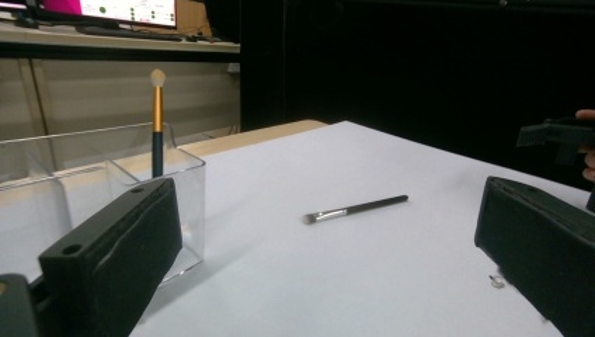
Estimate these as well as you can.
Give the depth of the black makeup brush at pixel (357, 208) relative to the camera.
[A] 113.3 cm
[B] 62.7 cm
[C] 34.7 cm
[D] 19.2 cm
C
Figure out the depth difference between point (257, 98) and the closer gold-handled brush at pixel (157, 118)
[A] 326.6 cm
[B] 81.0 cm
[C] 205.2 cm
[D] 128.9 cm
D
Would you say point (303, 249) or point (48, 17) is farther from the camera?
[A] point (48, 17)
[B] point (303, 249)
A
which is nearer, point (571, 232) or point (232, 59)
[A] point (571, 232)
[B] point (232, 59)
A
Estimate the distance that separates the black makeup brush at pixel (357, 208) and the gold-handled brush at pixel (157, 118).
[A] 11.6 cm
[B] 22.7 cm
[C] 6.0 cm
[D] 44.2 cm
B
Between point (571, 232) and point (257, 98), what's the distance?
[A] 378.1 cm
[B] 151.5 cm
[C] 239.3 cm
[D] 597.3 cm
B
